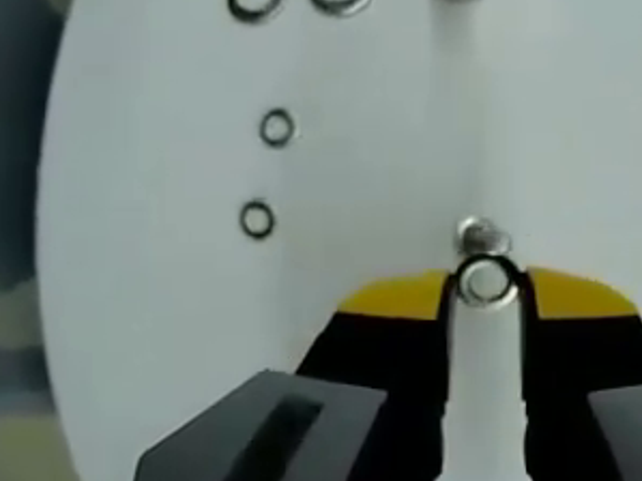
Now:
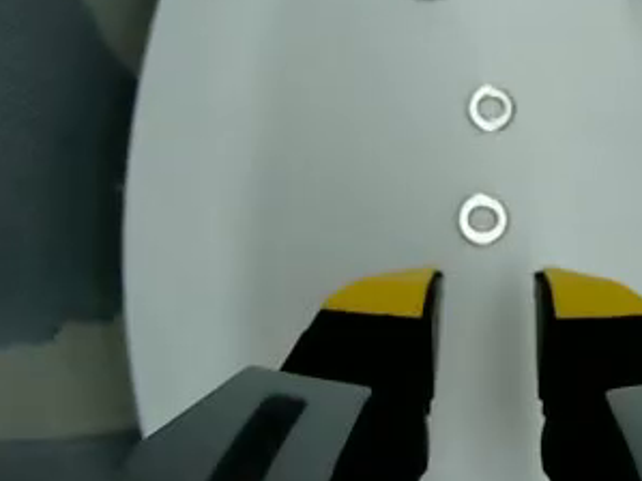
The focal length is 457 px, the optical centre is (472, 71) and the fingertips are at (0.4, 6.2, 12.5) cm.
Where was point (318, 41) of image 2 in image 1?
[164, 58]
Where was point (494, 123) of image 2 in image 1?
[279, 141]
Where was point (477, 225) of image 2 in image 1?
[255, 227]
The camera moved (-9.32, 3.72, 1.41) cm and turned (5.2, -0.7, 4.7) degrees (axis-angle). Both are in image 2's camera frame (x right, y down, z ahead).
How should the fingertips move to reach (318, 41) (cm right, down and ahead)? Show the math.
Match in image 1: (164, 58)
Lens distortion: too large to triangulate
Depth ~ 19.1 cm
Right of the camera ~ -6.7 cm
Down from the camera ~ -1.3 cm
From the fingertips = (right, down, depth) - fingertips = (-6.7, -1.3, 19.1) - (0.4, 6.2, 12.5) = (-7.1, -7.5, 6.6) cm
Between the fingers? no
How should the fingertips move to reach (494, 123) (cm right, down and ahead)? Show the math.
Match in image 1: (279, 141)
Lens distortion: too large to triangulate
Depth ~ 18.2 cm
Right of the camera = (x - centre x) * depth / focal length = (494 - 472) * 18.2 / 457 = 0.9 cm
Down from the camera = (y - centre y) * depth / focal length = (123 - 71) * 18.2 / 457 = 2.1 cm
From the fingertips = (right, down, depth) - fingertips = (0.9, 2.1, 18.2) - (0.4, 6.2, 12.5) = (0.5, -4.1, 5.7) cm
Between the fingers? no
